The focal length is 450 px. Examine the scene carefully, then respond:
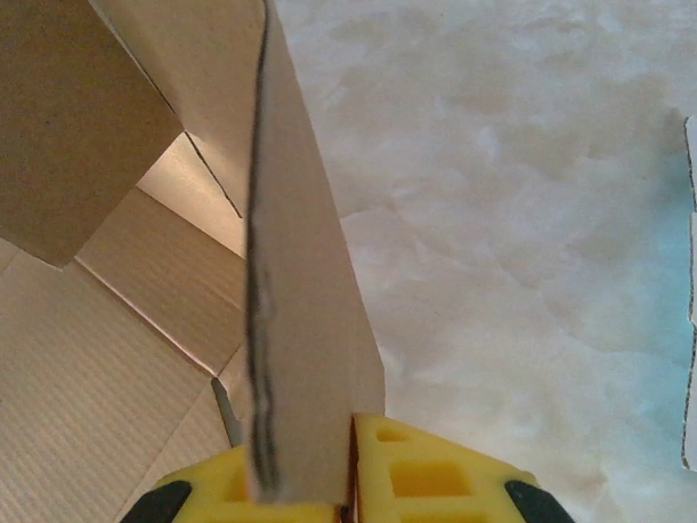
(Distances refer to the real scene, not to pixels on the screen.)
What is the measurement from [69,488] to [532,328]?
0.209 m

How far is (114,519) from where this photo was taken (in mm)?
186

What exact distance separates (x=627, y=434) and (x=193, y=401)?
16.9 centimetres

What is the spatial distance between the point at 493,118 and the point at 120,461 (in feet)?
0.743

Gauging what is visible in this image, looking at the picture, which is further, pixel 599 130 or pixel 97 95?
pixel 599 130

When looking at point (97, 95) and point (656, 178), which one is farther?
point (656, 178)

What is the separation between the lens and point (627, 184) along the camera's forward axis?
0.182m

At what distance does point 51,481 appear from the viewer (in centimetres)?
19.7

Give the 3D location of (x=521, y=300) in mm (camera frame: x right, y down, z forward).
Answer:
(68, 16, 177)

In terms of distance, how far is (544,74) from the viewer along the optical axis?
0.207 metres

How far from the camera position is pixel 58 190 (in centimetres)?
12.4

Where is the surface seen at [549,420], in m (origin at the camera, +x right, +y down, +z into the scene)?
(0.072, 0.057, 0.161)

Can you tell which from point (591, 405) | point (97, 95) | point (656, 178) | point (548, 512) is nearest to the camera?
point (548, 512)

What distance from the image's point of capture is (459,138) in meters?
0.207

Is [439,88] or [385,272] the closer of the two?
[385,272]

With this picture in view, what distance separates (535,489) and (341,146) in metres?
0.184

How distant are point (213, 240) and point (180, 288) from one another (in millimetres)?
28

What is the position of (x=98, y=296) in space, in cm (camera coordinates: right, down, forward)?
(-12.6, 1.8, 22.4)

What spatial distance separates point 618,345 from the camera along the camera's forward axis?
16.3 cm

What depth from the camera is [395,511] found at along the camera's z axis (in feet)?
0.187

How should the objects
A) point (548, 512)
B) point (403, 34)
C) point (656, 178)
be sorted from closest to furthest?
point (548, 512), point (656, 178), point (403, 34)

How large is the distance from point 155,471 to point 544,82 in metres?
0.243

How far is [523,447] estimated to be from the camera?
160mm
